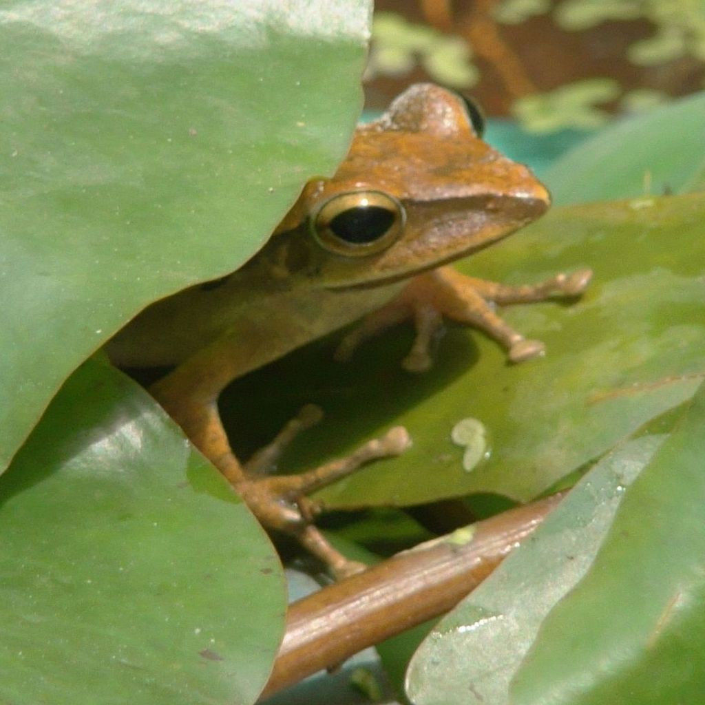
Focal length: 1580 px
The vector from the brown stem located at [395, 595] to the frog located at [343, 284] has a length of 2.7 centimeters.
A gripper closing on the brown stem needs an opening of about 0.4 centimeters.
